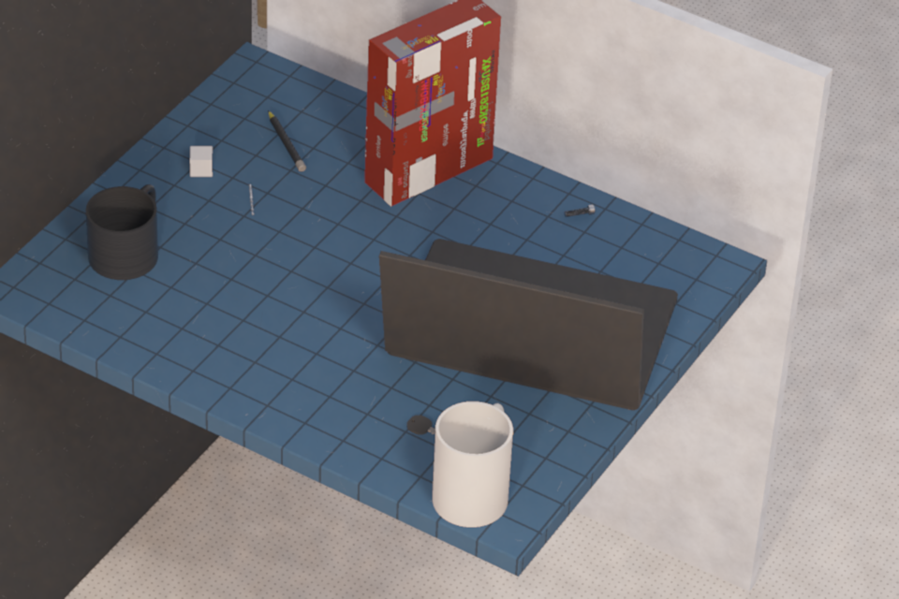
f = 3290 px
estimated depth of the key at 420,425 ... 384 cm
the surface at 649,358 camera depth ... 392 cm
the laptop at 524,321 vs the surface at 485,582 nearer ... the laptop at 524,321
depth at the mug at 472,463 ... 366 cm
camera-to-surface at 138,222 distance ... 405 cm
